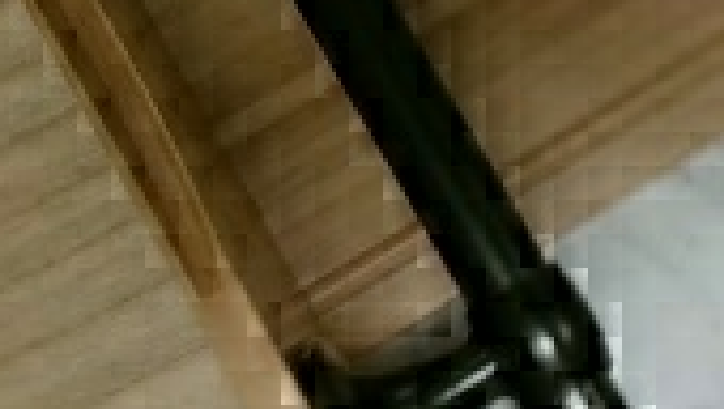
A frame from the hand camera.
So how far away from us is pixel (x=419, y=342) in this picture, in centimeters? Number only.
37.0

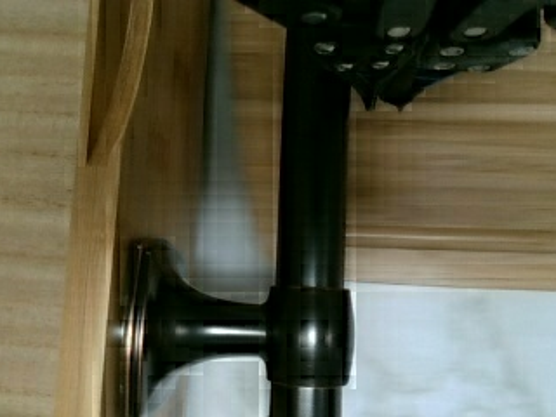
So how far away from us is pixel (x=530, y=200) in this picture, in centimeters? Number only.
22.1

